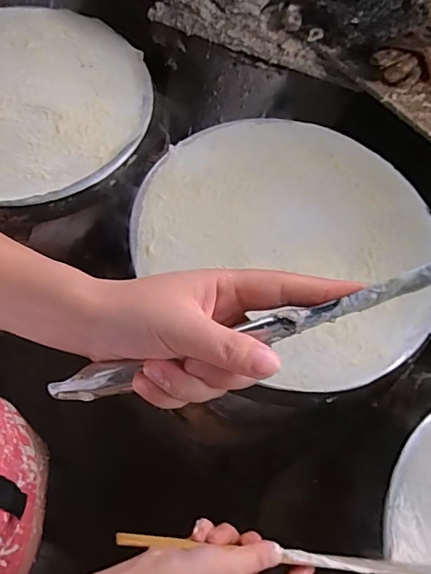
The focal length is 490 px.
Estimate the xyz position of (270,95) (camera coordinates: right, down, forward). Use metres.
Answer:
(0.081, -0.325, 0.878)

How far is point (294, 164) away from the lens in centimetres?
67.5

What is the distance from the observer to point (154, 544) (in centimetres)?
42.7

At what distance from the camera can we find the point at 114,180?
0.64 meters

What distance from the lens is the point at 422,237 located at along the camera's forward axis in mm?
646

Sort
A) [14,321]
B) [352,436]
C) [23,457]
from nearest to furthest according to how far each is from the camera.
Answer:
[14,321] < [23,457] < [352,436]

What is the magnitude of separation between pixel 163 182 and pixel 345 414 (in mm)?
438

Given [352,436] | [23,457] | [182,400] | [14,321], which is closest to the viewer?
[182,400]

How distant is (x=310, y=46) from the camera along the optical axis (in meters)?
0.79

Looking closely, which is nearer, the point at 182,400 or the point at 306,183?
the point at 182,400

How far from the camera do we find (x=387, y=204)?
67.2 centimetres

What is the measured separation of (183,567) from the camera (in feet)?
1.28

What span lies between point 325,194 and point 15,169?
0.40 metres

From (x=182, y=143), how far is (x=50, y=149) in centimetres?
17.5

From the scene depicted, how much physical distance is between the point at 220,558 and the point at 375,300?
263mm

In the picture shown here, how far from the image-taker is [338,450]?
0.77 metres

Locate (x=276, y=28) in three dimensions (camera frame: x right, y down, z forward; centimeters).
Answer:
(8.3, -39.9, 80.1)

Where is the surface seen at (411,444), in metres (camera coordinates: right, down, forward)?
(0.187, 0.159, 0.533)

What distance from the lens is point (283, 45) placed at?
793 mm

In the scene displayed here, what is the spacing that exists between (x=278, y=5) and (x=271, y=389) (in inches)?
23.82

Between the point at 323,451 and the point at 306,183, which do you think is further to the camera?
the point at 323,451

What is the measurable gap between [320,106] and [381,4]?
15.8 cm

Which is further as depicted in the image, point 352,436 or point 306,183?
point 352,436
